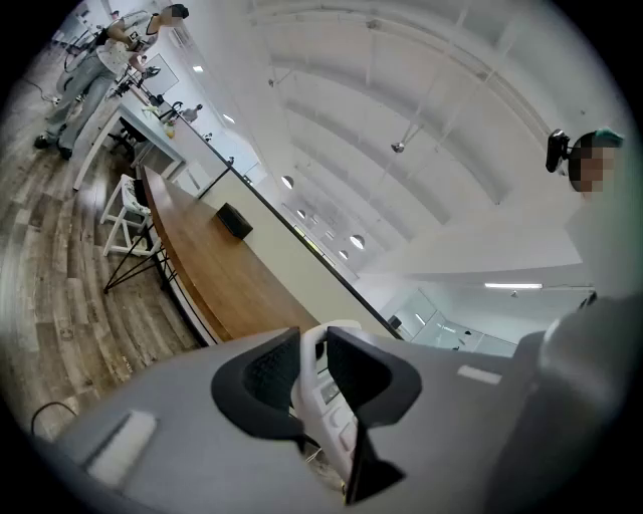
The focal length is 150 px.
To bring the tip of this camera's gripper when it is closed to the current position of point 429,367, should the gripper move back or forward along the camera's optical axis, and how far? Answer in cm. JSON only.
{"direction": "back", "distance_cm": 6.5}

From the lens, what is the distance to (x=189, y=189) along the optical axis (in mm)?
872

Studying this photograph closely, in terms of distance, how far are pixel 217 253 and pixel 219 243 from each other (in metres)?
0.097

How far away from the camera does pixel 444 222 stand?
280.8 cm

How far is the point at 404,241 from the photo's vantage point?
4.103m

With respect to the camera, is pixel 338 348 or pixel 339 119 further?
pixel 339 119

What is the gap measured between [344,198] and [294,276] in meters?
4.359

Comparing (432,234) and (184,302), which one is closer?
(184,302)

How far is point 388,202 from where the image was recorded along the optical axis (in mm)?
3616

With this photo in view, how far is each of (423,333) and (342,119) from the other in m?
5.439

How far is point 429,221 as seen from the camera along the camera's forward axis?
121.36 inches

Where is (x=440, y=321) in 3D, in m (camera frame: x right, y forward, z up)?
(3.146, 3.155, -1.739)

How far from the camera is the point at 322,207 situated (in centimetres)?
513.4

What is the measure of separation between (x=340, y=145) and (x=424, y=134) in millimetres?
2040

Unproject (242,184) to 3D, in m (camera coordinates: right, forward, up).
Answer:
(-0.549, 0.956, 0.508)

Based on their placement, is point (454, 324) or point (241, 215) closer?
point (241, 215)

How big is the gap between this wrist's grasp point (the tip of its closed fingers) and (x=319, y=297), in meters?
0.755

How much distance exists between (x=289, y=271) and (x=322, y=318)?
0.329 meters

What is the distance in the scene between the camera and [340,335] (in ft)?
0.294

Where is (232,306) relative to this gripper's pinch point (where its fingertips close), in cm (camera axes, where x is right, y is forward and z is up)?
(-23.0, 23.5, -7.8)

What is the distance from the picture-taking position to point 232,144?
3829mm

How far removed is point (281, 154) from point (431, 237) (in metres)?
5.111

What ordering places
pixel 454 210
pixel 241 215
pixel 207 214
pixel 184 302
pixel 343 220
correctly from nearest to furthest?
pixel 184 302 < pixel 207 214 < pixel 241 215 < pixel 454 210 < pixel 343 220

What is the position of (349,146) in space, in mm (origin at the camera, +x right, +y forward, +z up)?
(692, 3097, 2586)

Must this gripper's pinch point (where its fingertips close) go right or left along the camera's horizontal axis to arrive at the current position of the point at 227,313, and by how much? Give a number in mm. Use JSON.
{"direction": "left", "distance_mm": 223}

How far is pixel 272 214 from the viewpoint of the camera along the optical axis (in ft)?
3.002

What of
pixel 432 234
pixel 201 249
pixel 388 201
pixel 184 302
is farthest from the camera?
pixel 388 201
